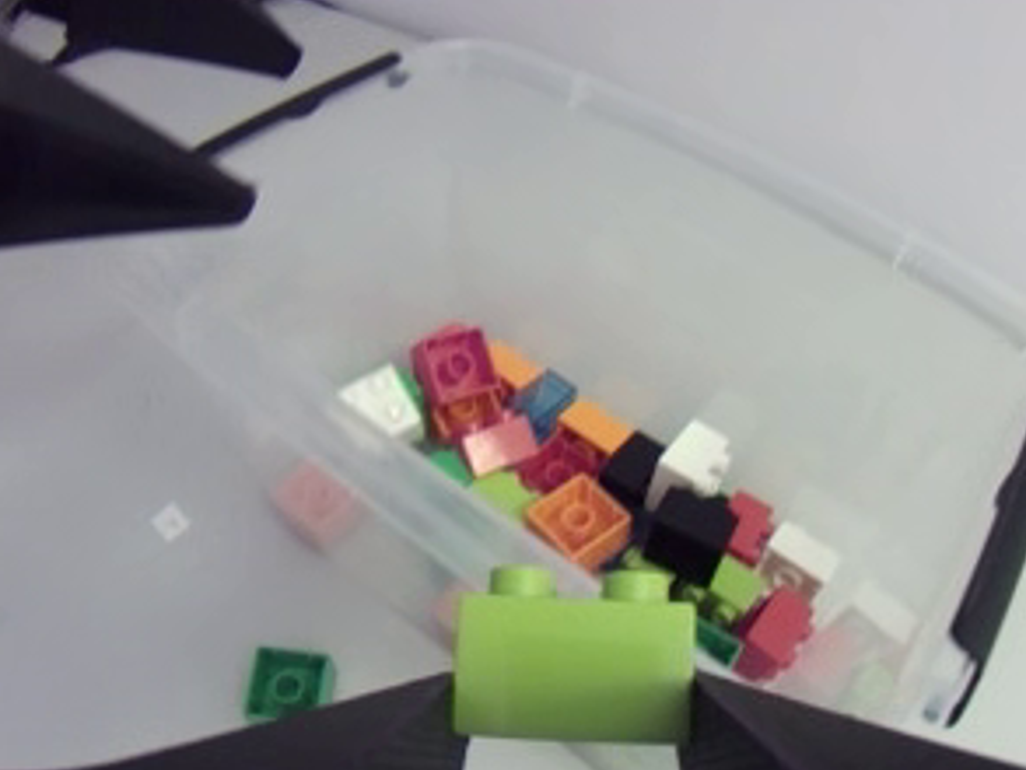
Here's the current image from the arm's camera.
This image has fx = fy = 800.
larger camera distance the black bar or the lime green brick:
The black bar.
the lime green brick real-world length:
0.031 metres.
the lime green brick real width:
0.019 metres.
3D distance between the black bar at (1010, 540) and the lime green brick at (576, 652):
0.126 metres.
